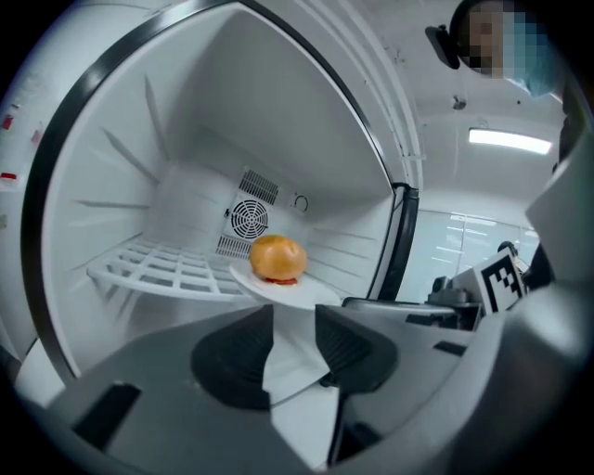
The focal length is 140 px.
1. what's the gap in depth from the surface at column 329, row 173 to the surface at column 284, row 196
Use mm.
66 millimetres.
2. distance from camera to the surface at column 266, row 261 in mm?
139 millimetres.
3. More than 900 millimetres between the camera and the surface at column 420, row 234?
Yes.
